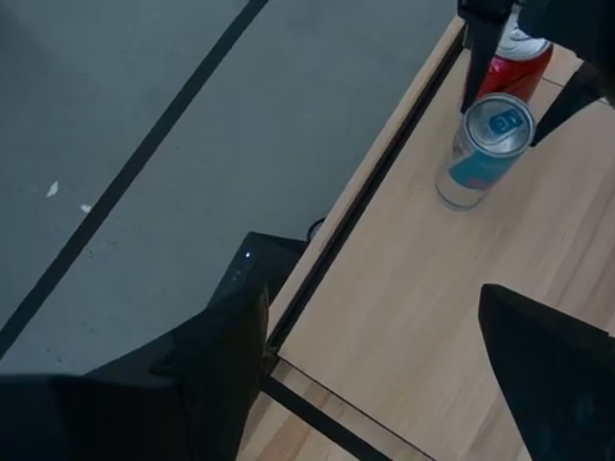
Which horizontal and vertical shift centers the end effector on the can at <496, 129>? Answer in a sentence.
In the wrist camera view, aligning the jaws with the can at <496, 129> takes a move of 9.9 centimetres right and 2.4 centimetres up.

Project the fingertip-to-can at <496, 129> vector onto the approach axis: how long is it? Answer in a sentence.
The approach depth from the fingertips to the can at <496, 129> is about 21.7 centimetres.

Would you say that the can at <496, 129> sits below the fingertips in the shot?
No.

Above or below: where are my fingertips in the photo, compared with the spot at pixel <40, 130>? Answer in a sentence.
The fingertips appear below the spot at pixel <40, 130> in the photo.

